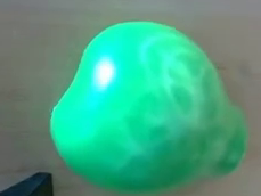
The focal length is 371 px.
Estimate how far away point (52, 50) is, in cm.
9.0
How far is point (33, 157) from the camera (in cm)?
9.9
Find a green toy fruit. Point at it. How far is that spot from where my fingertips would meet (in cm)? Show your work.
Where the fingertips would meet: pixel (175, 193), depth ≈ 11.0 cm
Green toy fruit: pixel (145, 107), depth ≈ 8.0 cm
Forward = object depth - fingertip depth = 8.0 - 11.0 = -3.0 cm
Right of the fingertips ≈ -0.9 cm
Down from the fingertips ≈ -2.4 cm
Distance = sqrt(forward^2 + right^2 + down^2) = sqrt((-3.0)^2 + (-0.9)^2 + (-2.4)^2) = 3.9 cm
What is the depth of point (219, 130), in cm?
9.4
